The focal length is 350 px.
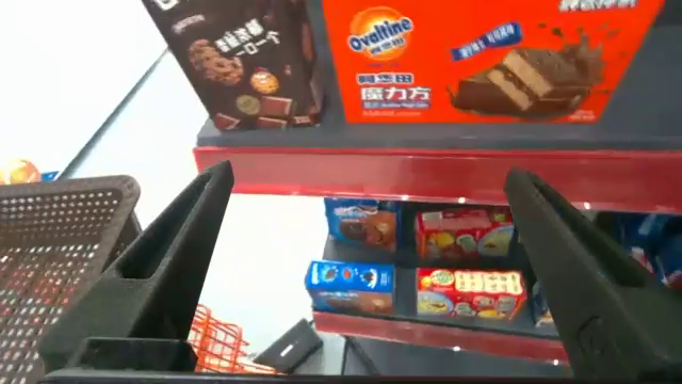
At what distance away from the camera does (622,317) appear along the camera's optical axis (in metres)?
0.073

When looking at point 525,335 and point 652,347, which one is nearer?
point 652,347

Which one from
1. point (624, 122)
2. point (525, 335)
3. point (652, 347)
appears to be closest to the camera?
point (652, 347)

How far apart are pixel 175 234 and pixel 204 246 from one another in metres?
0.012

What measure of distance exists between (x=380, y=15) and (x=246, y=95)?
10.3cm

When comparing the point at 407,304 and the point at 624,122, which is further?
the point at 407,304

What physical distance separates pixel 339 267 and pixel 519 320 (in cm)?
27.0

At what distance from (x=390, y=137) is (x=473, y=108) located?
0.180ft

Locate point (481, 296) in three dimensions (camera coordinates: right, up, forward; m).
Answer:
(0.185, -0.133, 0.469)

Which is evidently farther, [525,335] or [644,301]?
[525,335]

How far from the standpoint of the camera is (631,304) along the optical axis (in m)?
0.074

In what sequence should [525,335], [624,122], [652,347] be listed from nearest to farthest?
1. [652,347]
2. [624,122]
3. [525,335]

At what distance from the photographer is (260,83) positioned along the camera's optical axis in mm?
225

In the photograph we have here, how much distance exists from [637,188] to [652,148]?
0.080 ft

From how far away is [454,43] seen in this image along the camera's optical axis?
0.614 ft

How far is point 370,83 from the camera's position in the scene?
0.218m

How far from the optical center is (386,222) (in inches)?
22.26

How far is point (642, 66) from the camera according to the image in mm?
240

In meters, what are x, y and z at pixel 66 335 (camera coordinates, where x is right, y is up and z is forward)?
(-0.053, -0.026, 0.065)

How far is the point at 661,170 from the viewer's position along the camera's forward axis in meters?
0.202

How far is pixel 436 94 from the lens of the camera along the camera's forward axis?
0.216m

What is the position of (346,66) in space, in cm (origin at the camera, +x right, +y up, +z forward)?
(0.2, 7.9, 21.1)

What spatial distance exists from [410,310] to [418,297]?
0.048 m
